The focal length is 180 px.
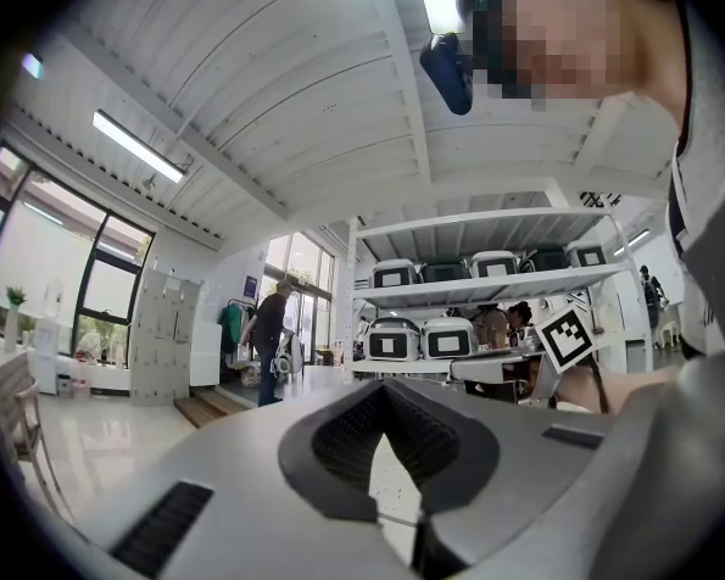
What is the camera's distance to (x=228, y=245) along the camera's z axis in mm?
2801

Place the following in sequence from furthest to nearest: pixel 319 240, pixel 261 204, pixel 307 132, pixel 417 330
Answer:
pixel 319 240
pixel 261 204
pixel 307 132
pixel 417 330

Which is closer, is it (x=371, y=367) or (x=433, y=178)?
(x=371, y=367)

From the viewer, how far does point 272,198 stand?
6.740 ft

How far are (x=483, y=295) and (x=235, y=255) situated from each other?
153.67 inches

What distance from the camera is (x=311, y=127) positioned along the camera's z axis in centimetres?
125.1

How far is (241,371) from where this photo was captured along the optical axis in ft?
8.385

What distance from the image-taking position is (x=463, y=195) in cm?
165.4

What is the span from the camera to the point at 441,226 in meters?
1.035

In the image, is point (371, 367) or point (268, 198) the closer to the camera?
point (371, 367)

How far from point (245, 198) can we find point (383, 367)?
253.9 cm

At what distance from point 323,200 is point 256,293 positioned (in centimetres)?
245.8

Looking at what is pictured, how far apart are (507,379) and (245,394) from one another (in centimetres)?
299.7

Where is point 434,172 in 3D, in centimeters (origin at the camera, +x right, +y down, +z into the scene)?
(75.7, -127.3, 169.0)

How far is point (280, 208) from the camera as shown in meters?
2.191

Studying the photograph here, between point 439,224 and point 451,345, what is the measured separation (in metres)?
0.715

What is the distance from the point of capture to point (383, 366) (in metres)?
0.913

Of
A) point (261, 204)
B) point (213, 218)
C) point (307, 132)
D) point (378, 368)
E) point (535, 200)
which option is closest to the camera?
point (378, 368)

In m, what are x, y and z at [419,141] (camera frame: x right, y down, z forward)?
(0.464, -1.254, 1.254)

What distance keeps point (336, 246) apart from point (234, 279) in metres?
3.451

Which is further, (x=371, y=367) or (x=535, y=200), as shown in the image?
(x=535, y=200)

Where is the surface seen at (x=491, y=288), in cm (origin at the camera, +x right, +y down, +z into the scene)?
(71.8, -1.1, 88.8)

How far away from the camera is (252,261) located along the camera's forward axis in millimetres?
3501
